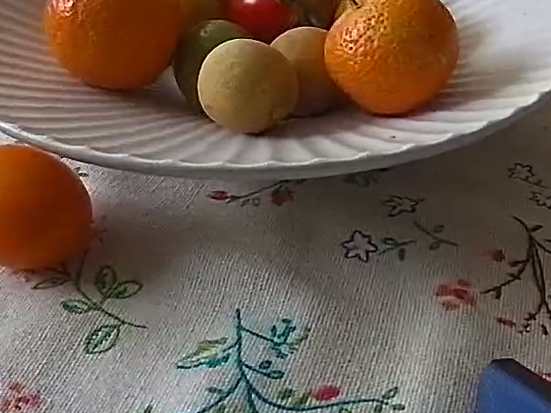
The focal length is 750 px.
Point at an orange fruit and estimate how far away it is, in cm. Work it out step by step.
Position in the image: (114, 17)
Endpoints: (44, 9), (178, 35)
Size in the image = √((178 - 44)² + (35 - 9)²) = 136 px
Physical size ≈ 4.0 cm
Depth = focal length × physical size / size in the image = 750 × 4.0 / 136 = 22.1 cm
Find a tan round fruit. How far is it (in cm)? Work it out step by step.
Position in the image: (247, 85)
Endpoints: (201, 64), (292, 109)
Size in the image = √((292 - 201)² + (109 - 64)²) = 102 px
Physical size ≈ 2.7 cm
Depth = focal length × physical size / size in the image = 750 × 2.7 / 102 = 19.9 cm
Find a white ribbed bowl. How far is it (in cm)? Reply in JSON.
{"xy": [519, 13], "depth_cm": 22.2}
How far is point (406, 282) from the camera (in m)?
0.178
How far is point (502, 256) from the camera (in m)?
0.180
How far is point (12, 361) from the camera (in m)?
0.166
